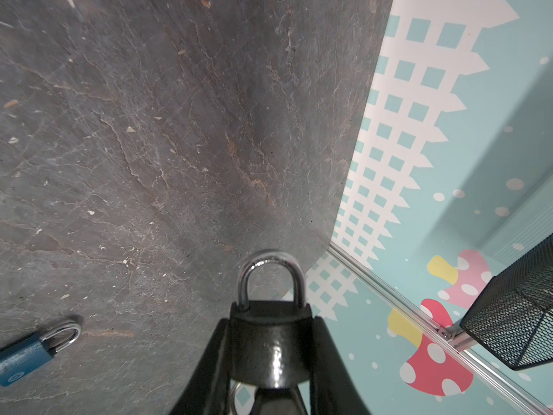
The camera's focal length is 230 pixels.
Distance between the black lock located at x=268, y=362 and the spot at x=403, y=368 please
The distance is about 79.7 cm.
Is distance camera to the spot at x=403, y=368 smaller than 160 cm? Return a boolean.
True
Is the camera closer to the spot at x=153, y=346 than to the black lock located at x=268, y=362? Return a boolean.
False
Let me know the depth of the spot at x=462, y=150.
44.8 cm or so.
